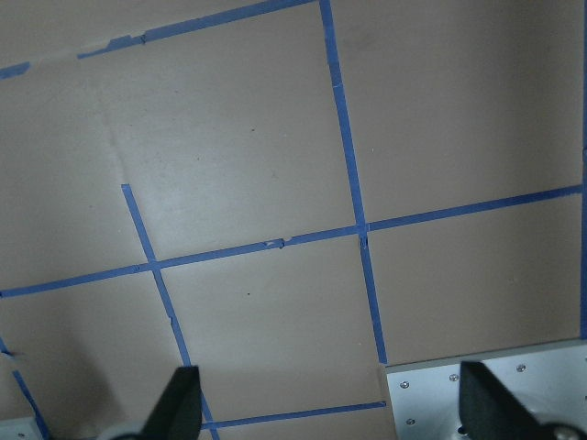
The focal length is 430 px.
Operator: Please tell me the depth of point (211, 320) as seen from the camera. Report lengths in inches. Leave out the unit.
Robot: 20.7
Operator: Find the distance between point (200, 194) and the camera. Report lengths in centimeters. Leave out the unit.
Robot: 47.0
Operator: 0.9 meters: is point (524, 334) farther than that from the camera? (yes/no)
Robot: no
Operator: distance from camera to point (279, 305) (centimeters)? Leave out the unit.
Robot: 51.3
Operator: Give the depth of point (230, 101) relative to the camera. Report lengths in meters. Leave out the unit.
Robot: 0.433
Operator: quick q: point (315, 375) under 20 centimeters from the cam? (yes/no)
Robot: no
